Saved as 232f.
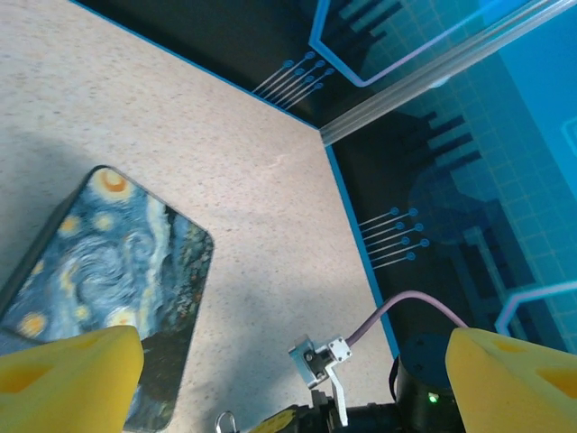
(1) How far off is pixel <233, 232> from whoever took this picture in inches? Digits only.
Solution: 19.3
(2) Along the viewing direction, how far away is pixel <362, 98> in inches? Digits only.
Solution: 33.0
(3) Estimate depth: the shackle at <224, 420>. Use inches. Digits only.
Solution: 14.4
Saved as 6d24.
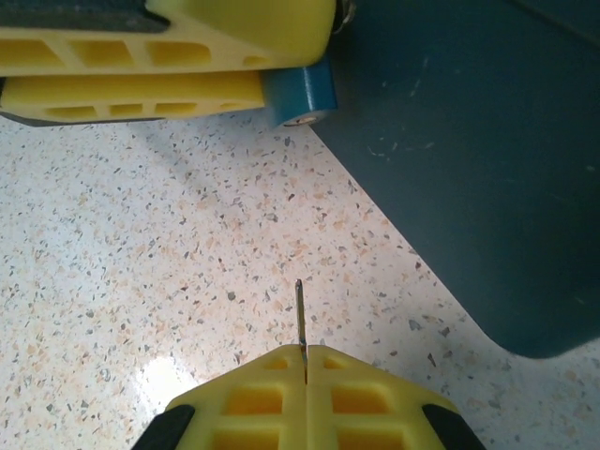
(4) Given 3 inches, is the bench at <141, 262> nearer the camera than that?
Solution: no
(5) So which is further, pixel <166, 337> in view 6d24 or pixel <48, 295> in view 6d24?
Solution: pixel <48, 295> in view 6d24
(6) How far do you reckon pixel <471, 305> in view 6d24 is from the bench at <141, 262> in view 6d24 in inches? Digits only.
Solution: 5.4
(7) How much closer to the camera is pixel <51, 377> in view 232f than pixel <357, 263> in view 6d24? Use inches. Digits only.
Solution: 2.9
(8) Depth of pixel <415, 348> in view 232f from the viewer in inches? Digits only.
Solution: 11.7
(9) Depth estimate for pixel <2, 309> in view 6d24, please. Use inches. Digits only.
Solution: 7.1
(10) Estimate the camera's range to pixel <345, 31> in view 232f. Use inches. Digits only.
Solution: 24.5
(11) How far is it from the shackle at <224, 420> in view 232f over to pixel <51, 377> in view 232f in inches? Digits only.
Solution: 13.9
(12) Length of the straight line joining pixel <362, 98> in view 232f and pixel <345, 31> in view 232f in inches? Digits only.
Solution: 9.2
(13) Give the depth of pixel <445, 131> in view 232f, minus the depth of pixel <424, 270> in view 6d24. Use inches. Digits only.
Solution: 25.1
